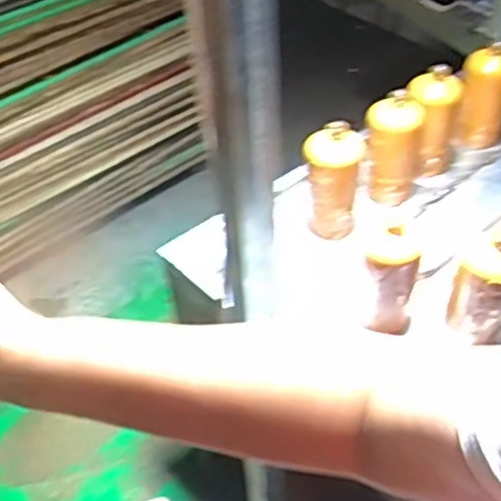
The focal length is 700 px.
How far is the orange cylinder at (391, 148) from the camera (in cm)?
113.0
